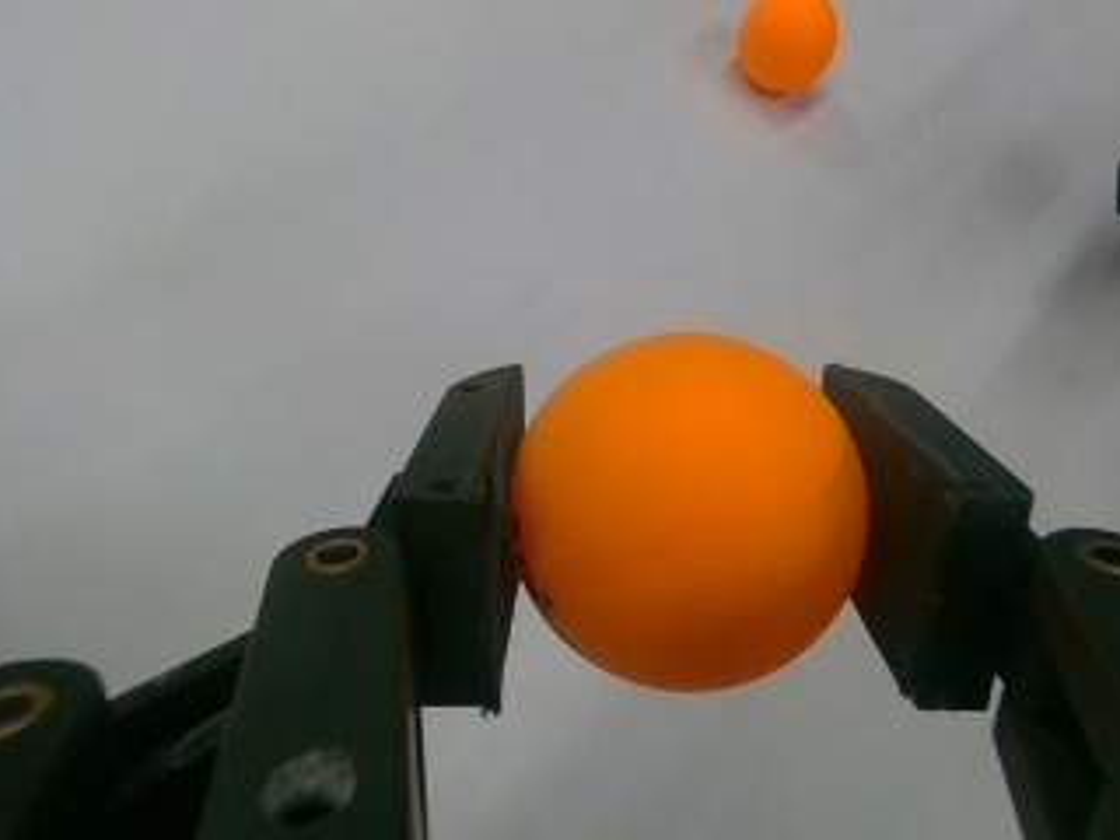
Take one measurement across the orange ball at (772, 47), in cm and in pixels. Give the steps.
Physical size ~ 3.7 cm
Edge pixels: (740, 47), (834, 47)
Apparent size = 834 - 740 = 94 px
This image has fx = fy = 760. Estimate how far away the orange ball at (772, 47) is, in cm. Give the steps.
Distance = focal length * physical size / apparent size = 760 * 3.7 / 94 = 29.9 cm
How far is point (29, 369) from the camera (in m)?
0.220
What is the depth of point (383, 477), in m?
0.225
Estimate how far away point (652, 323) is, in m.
0.265
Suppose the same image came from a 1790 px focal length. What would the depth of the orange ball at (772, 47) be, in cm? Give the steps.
Distance = focal length * physical size / apparent size = 1790 * 3.7 / 94 = 70.5 cm
